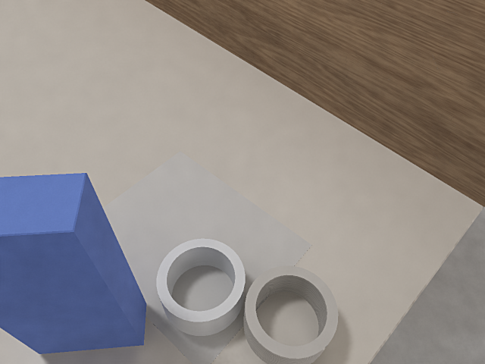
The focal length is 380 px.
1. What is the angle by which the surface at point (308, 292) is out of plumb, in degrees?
0°
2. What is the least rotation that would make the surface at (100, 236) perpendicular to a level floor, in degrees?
0°
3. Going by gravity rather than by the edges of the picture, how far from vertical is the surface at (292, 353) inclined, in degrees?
90°
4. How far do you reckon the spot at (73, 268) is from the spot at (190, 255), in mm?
197 mm
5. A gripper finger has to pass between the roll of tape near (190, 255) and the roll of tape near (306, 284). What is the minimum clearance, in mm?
5 mm
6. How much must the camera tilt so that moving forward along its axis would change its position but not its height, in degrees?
51°
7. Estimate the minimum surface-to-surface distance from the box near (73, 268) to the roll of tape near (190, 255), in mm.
18 mm
